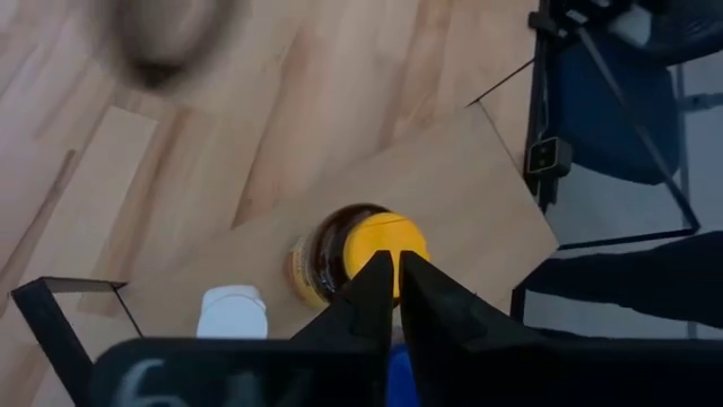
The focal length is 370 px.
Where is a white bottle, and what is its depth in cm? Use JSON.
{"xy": [232, 320], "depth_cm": 21.2}
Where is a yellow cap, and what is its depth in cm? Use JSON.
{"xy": [385, 232], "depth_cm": 20.4}
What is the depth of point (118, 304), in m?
0.302
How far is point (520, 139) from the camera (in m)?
0.506
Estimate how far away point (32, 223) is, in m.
0.293
